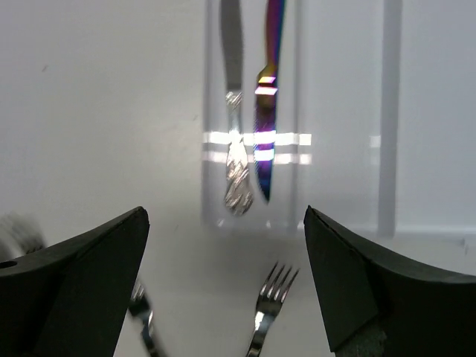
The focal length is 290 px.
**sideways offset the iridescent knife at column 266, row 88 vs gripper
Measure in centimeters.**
3.1 centimeters right

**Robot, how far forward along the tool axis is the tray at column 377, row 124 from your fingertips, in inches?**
4.9 inches

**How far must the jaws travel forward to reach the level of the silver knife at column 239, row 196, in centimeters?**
7.8 centimeters

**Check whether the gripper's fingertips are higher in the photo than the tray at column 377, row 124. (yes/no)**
no

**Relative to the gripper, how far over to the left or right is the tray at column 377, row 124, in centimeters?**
13.1 centimeters right

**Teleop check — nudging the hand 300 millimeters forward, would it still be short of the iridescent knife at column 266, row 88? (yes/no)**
no

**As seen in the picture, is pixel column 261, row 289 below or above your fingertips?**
below

